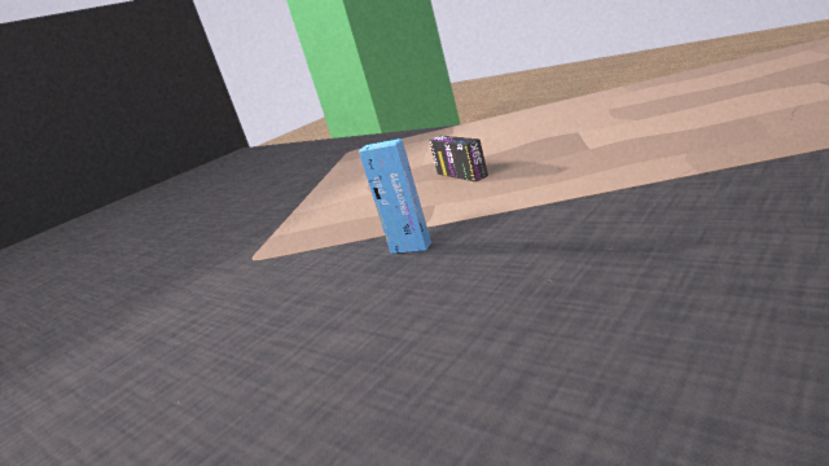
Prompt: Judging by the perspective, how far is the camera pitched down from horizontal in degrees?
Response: 21°

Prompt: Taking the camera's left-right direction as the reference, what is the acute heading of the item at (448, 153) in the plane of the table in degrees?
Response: 59°

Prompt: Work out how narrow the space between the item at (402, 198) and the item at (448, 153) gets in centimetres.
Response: 10 centimetres

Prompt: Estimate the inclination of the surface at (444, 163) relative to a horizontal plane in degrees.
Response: 90°

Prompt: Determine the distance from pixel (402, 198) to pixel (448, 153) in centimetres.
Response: 12 centimetres

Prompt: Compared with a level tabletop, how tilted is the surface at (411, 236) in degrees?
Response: 90°

